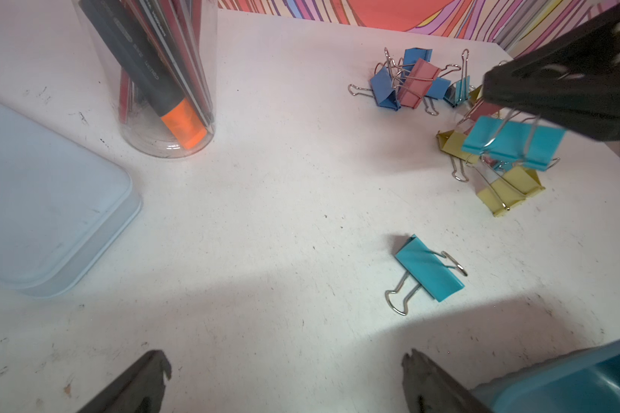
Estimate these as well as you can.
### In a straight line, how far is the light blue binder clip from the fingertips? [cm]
21.9 cm.

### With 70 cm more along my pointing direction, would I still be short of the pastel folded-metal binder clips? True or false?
False.

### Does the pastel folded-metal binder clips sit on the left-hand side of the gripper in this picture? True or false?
False.

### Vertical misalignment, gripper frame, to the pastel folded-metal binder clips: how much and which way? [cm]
Up: 9.4 cm.

